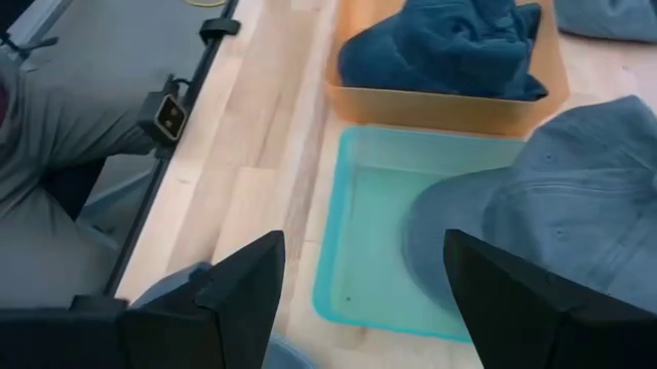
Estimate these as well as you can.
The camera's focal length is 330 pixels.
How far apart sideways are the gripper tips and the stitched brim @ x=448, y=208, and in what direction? 113 mm right
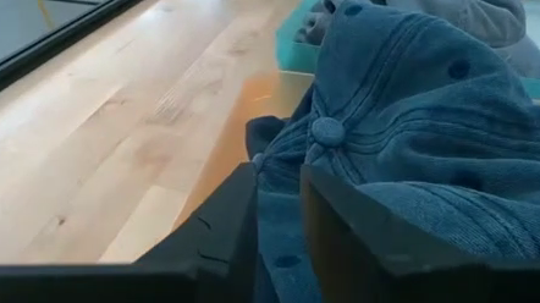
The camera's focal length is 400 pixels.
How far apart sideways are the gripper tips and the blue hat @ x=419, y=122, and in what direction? 66 mm right
